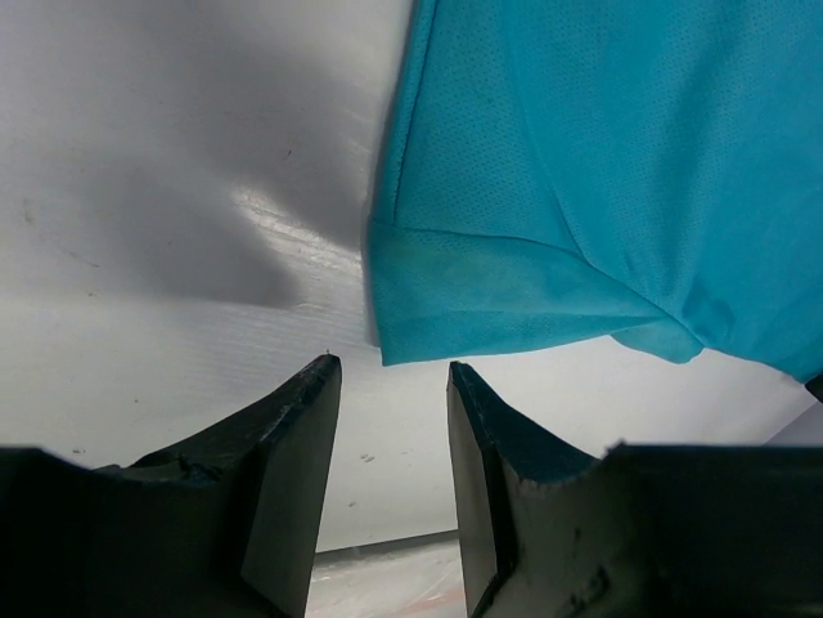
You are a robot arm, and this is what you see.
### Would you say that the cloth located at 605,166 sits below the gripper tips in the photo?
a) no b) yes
a)

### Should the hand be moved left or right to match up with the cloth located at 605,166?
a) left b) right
b)

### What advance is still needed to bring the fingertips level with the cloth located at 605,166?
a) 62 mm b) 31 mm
a)

